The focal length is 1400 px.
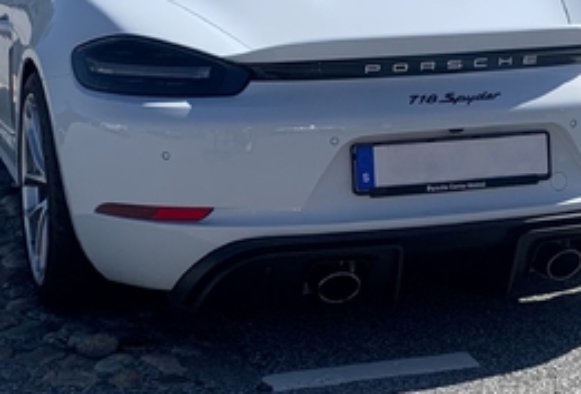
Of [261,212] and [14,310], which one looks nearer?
[261,212]

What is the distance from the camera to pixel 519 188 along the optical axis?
375 cm

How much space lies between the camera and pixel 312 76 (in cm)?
365

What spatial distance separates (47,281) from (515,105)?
148 cm

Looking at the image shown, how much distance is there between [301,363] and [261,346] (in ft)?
0.61

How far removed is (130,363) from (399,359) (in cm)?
75

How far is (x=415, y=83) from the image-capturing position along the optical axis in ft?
12.1

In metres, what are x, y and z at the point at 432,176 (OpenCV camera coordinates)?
(0.38, -0.05, 3.68)

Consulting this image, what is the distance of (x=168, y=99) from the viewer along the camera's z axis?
3.65m

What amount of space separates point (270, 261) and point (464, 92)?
0.68 meters

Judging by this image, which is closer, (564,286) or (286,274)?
(286,274)

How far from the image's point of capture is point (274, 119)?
358cm

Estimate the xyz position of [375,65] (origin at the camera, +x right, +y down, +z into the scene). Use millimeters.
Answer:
(223, -346, 3677)

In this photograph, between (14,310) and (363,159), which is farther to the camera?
(14,310)

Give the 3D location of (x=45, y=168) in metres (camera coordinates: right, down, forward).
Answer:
(-0.71, -0.09, 4.11)

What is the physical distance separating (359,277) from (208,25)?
31.1 inches

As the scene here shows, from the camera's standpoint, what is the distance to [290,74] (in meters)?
3.65

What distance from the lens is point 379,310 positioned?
4.40 metres

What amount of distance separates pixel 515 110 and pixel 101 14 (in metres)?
1.18

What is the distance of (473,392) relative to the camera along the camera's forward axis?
3732 millimetres

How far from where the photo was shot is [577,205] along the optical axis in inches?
149
